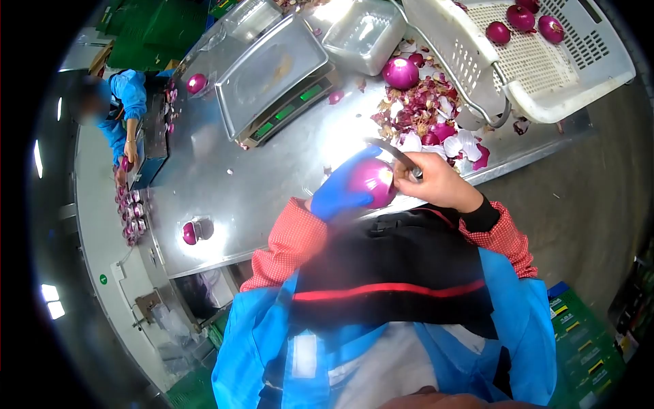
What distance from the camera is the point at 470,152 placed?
0.42 meters

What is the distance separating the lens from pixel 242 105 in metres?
0.46

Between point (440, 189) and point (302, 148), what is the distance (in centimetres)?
40.3

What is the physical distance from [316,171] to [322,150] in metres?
0.06

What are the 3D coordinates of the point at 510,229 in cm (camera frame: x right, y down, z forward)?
(23.5, 3.8, 23.9)

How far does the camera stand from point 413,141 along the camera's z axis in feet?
1.43

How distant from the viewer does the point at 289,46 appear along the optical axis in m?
0.40

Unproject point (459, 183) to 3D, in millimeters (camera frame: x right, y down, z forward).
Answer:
(154, -27, 266)

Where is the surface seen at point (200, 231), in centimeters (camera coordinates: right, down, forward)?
(-64.3, 12.0, 73.0)

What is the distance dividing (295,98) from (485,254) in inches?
20.12

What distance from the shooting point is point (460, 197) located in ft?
0.87

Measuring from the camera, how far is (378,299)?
0.20 meters

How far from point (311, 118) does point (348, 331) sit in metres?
0.51

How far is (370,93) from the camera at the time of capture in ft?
1.55

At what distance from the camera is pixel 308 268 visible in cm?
29.0

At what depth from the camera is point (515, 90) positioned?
14.9 centimetres
